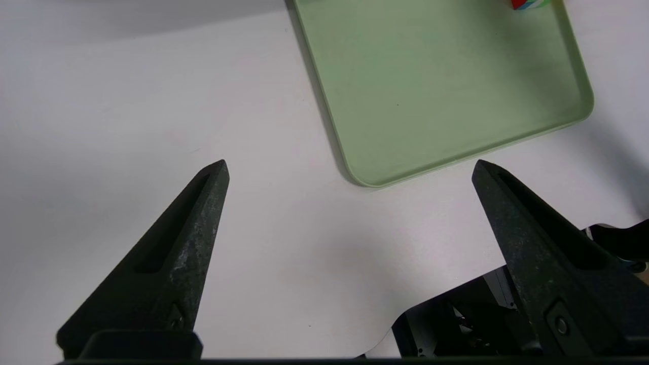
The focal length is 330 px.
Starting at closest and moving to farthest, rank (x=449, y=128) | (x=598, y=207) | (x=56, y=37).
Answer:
(x=56, y=37), (x=449, y=128), (x=598, y=207)

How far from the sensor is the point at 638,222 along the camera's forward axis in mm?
461

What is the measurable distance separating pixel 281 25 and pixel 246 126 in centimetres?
12.6

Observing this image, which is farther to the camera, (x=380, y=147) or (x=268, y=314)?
(x=380, y=147)

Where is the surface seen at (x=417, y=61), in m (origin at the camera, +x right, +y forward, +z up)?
(0.120, 0.410, 0.149)

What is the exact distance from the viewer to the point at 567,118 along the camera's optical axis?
0.456 meters

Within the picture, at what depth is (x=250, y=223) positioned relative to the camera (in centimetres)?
34.5

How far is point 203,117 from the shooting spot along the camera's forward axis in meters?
0.344

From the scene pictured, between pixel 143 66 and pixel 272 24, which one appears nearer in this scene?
pixel 143 66

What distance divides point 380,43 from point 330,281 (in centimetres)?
28.9

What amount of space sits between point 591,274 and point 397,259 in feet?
1.031

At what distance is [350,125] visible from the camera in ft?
1.246

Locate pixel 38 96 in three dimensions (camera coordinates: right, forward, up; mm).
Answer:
(-271, 311, 80)

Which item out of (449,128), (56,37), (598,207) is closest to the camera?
(56,37)

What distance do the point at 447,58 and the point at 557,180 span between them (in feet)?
0.736

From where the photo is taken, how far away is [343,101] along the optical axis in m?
0.381

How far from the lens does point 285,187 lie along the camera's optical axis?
357mm

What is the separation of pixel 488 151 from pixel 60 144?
47.6 centimetres

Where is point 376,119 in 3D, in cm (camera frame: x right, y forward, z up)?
(6.6, 38.9, 7.2)

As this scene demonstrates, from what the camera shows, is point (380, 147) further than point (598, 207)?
No

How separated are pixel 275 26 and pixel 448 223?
0.310 metres

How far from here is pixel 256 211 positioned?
0.347 metres

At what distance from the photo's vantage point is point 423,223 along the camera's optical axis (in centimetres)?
39.1
